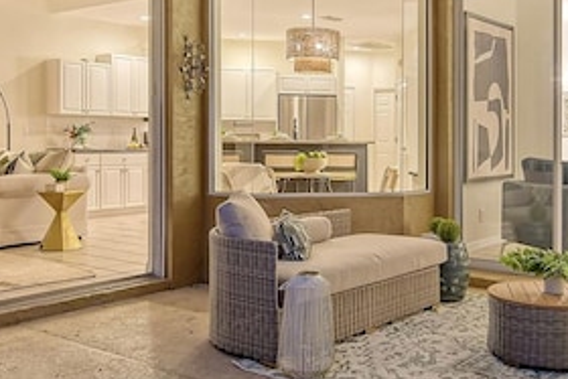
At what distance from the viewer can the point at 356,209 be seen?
5.72 metres

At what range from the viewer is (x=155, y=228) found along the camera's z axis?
5842 mm

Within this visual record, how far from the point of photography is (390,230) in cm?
574

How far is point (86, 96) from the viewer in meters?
10.5

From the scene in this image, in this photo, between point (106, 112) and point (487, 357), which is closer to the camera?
point (487, 357)

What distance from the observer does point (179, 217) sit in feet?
19.1

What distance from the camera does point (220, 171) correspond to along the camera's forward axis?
19.6 feet

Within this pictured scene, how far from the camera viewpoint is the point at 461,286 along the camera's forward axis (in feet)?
17.0

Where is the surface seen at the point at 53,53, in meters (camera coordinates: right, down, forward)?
(-3.35, -2.02, 10.48)

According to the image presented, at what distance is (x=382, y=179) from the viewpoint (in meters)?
6.11

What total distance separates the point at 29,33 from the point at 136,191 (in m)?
2.73

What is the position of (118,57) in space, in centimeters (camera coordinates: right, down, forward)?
(-251, -204, 1084)

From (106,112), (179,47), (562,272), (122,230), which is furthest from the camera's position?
(106,112)

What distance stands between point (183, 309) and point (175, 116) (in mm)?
1543

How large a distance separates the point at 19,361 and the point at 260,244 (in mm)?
1466

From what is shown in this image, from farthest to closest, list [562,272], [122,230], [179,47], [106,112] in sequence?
[106,112] → [122,230] → [179,47] → [562,272]

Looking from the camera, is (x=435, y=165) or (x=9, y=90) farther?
(x=9, y=90)

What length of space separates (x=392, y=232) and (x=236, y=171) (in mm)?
1459

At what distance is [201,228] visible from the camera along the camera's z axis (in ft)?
19.7

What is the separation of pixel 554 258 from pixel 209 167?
305 centimetres

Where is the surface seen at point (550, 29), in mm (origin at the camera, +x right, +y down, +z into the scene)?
(2244, -1347, 5568)

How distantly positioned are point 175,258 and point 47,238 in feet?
7.71

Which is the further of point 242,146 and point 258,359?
point 242,146
